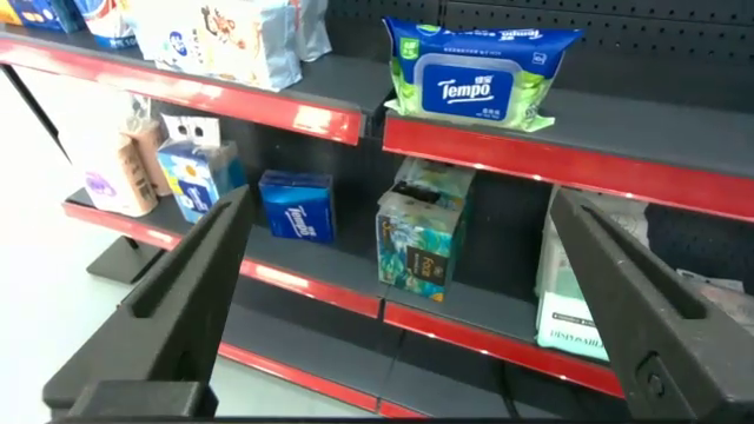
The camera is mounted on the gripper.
Before I pick it up, is the box located at (297,193) wider than 70 millimetres? (Y/N)
=> Y
Who's farther from the camera here, the box located at (297,193) or the pale blue packet located at (473,75)?
=> box
In three-dimensional space, how far apart are the pale blue packet located at (473,75) and the box located at (297,193) (mm)?
=> 495
